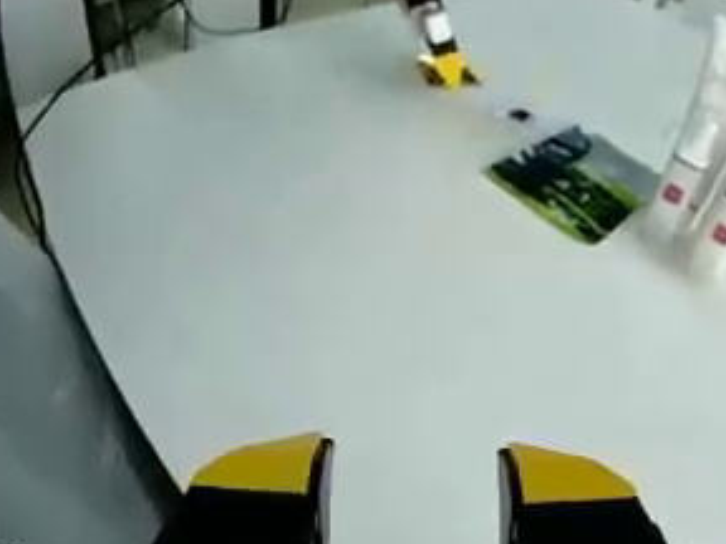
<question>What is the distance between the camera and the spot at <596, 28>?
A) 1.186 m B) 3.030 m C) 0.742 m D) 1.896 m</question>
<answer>C) 0.742 m</answer>
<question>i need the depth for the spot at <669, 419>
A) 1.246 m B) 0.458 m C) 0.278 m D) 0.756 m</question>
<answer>C) 0.278 m</answer>
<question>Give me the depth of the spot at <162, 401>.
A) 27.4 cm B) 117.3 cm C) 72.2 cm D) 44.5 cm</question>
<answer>A) 27.4 cm</answer>
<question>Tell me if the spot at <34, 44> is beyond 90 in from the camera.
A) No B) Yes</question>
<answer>A) No</answer>
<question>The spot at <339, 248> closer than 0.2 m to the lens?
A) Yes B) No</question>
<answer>B) No</answer>
